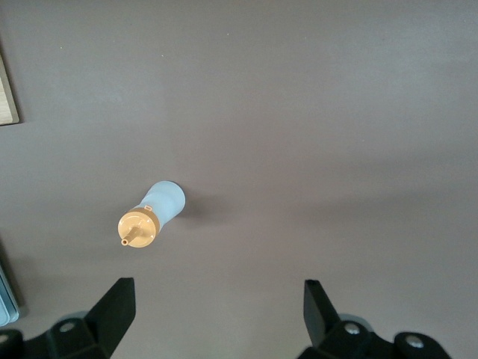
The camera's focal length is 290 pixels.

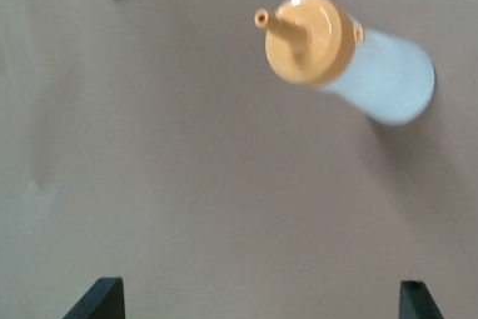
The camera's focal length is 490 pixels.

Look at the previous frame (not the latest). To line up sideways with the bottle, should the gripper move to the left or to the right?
Left.
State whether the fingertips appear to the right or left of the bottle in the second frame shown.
Left.
